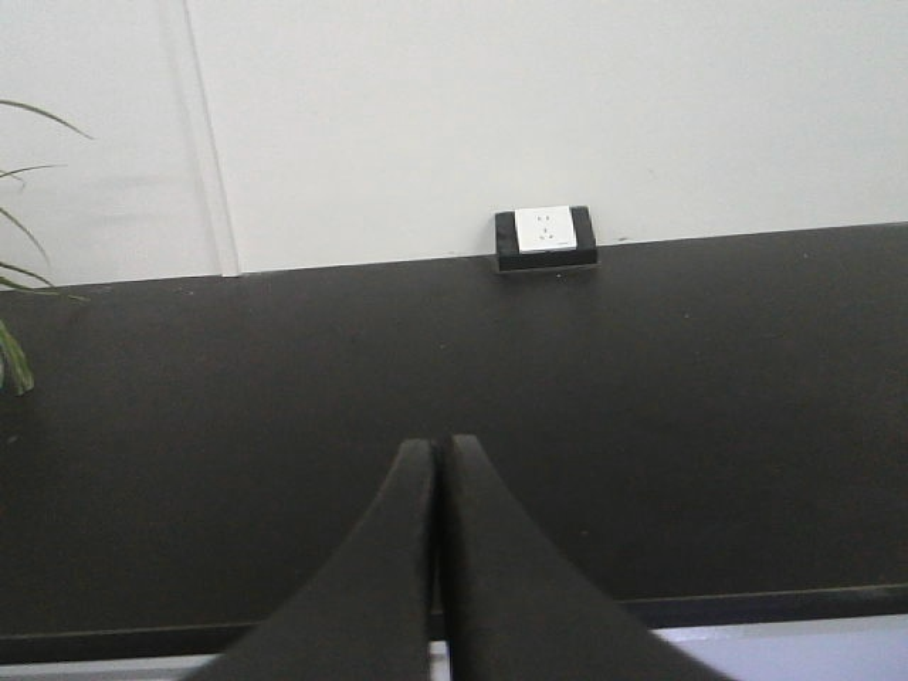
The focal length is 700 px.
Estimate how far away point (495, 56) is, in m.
1.016
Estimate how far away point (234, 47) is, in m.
1.016
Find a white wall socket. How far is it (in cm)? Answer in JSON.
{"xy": [544, 227], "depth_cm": 105.7}
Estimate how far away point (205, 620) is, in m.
0.451
